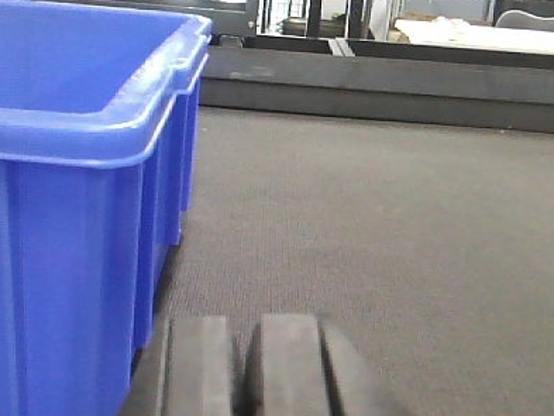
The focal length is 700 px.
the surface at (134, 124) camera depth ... 24.7 centimetres.
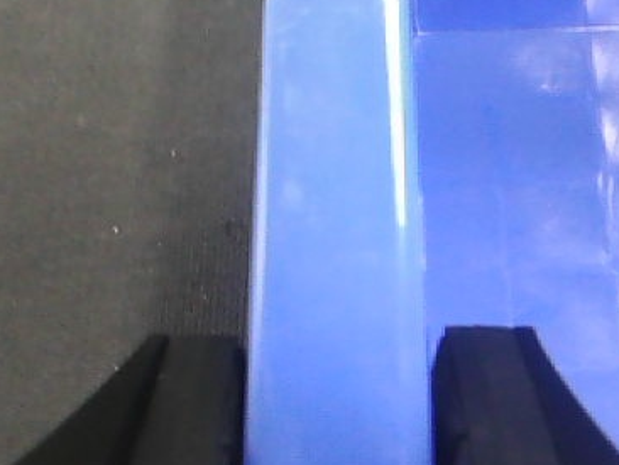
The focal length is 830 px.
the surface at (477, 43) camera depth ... 31.6 centimetres.
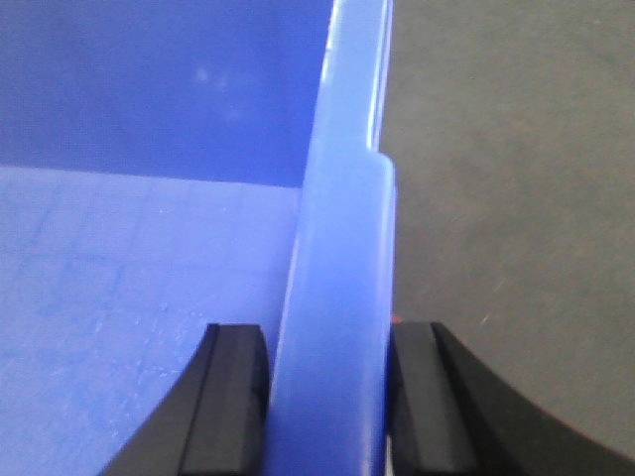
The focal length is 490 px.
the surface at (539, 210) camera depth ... 53.6 centimetres.
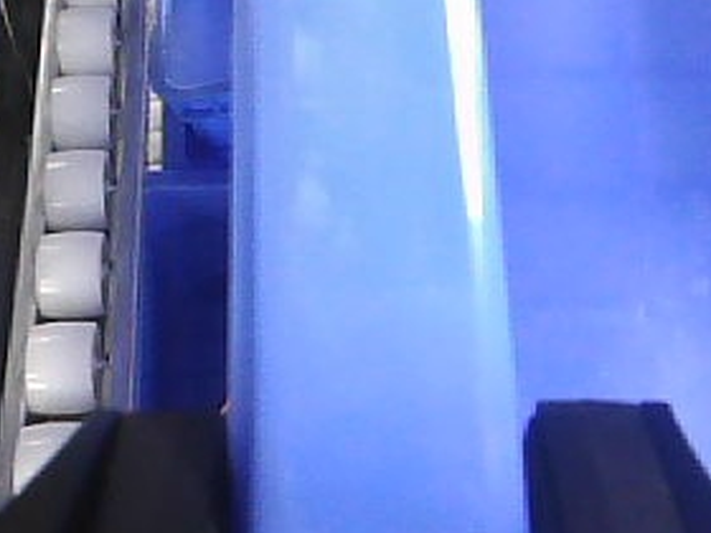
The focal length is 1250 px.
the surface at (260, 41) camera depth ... 10.8 centimetres.
